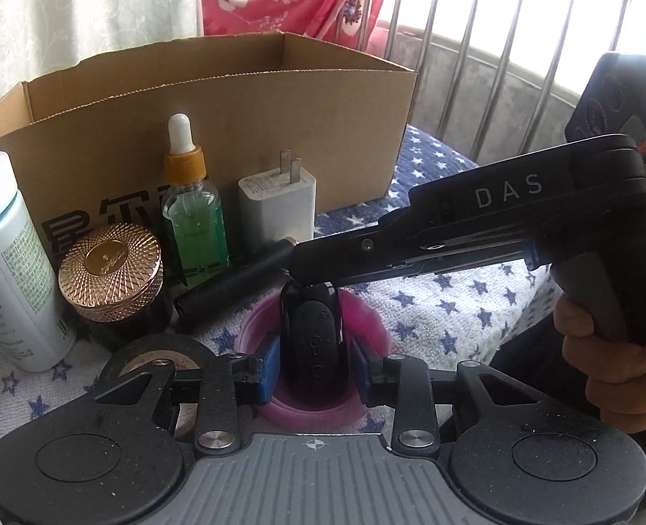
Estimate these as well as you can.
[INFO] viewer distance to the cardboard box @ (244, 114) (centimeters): 16.0
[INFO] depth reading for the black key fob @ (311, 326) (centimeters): 12.4
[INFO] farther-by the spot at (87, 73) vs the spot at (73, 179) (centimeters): 10.3
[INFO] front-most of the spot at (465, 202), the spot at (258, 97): spot at (465, 202)
